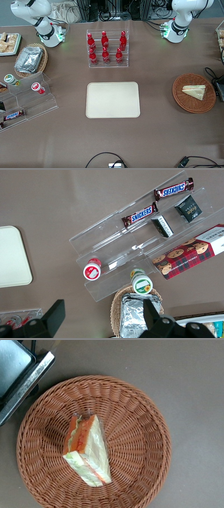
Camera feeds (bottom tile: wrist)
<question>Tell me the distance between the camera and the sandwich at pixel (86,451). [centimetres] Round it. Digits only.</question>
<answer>33</answer>
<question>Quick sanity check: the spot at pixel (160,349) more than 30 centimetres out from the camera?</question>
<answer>Yes.</answer>
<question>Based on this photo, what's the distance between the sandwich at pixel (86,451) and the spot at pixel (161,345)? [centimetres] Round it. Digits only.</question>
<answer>27</answer>
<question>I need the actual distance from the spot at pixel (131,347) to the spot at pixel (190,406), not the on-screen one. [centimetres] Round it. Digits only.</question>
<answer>17</answer>
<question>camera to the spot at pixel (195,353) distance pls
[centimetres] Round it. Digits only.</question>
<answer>46</answer>
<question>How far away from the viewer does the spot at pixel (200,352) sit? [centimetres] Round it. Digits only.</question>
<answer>46</answer>
